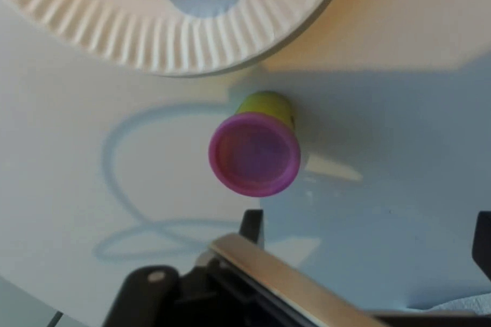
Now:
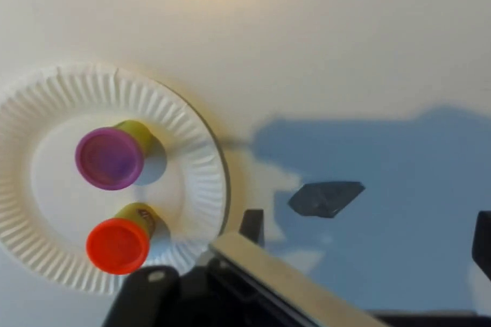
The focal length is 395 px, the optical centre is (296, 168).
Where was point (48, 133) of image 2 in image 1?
out of view
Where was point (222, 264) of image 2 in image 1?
on the gripper
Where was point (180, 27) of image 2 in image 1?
out of view
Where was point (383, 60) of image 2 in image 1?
out of view
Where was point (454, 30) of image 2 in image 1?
out of view
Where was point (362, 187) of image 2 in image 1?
out of view
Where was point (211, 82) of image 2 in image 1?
out of view
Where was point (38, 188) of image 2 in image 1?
out of view
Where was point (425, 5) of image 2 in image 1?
out of view
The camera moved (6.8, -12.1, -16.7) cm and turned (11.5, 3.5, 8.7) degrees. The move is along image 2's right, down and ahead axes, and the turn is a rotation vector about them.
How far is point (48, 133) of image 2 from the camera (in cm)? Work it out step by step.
Match in image 1: out of view, so can't triangulate
Depth by eye ≈ 34.7 cm
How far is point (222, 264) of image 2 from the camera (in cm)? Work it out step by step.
Match in image 1: it moves with the camera, so can't triangulate
Depth by eye ≈ 10.9 cm
